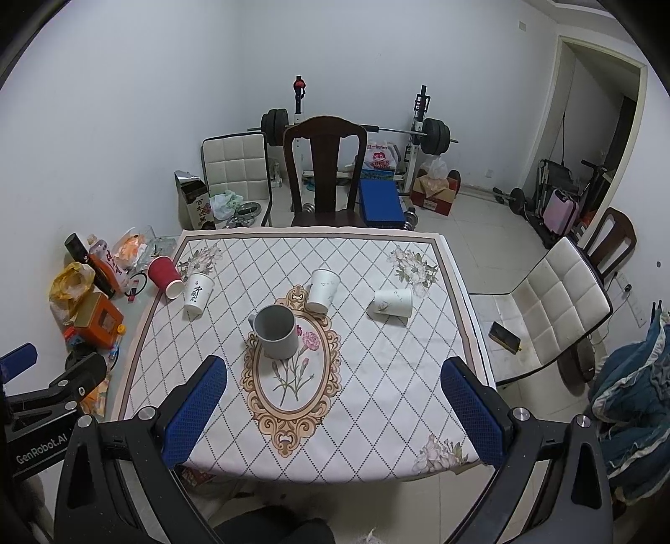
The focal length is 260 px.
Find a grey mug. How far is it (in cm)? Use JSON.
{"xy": [275, 332], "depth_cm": 52.3}
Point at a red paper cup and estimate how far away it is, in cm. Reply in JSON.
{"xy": [164, 276], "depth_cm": 58.8}
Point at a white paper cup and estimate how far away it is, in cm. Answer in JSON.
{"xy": [392, 302], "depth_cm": 57.1}
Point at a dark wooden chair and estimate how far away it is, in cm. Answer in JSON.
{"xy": [324, 176], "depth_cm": 126.5}
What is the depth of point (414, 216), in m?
1.93
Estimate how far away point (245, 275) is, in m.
0.68
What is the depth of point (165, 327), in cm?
56.6
